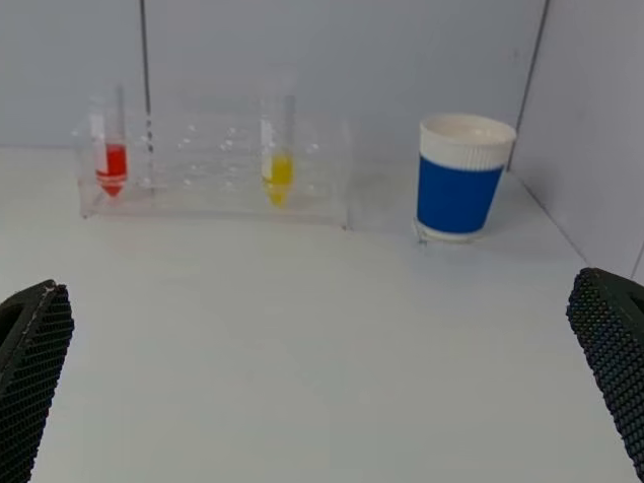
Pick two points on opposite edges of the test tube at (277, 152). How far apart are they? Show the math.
Real size ≈ 9.2 cm
Endpoints: (277, 96), (277, 206)
Size in the image = 206 − 96 = 110 px
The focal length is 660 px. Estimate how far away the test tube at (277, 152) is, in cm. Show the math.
Distance = focal length × real size / size in the image = 660 × 9.2 / 110 = 55.2 cm
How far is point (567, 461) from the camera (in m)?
0.35
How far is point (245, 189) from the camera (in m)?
0.58
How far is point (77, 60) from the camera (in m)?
0.68
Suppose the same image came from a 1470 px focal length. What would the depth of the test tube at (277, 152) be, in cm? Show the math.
Distance = focal length × real size / size in the image = 1470 × 9.2 / 110 = 122.9 cm
